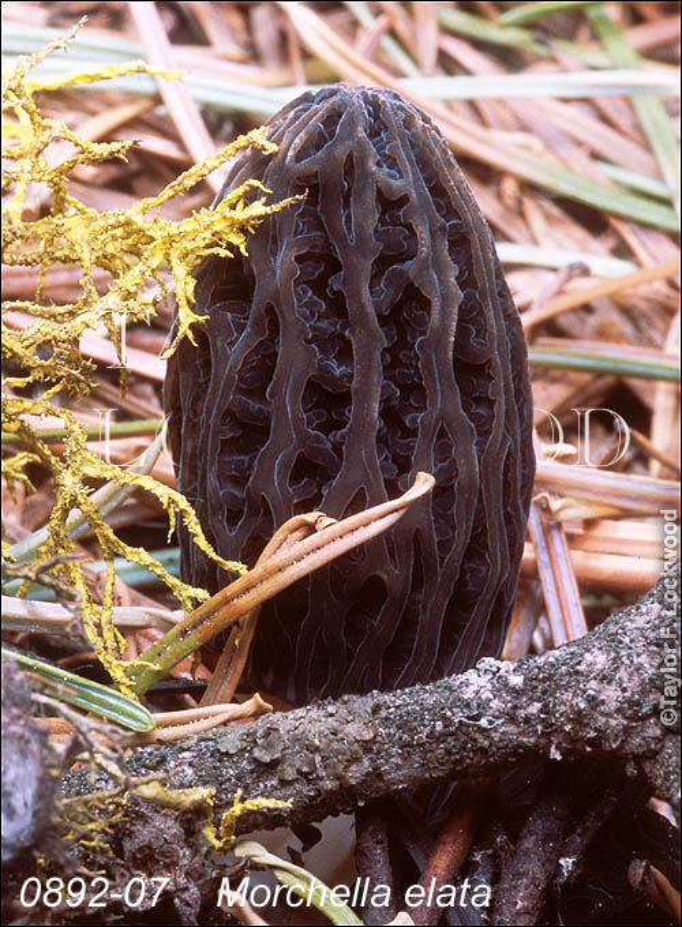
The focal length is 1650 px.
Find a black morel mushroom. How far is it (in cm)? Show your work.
Location: (362, 401)
Edge pixels: (340, 85), (373, 685)
Apparent size = sqrt((373 - 340)**2 + (685 - 85)**2) = 601 px
True size ~ 4.5 cm
Distance from the camera = focal length * true size / apparent size = 1650 * 4.5 / 601 = 12.4 cm
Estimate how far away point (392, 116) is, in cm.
12.3
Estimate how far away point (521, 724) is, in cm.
10.6
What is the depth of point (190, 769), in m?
0.107
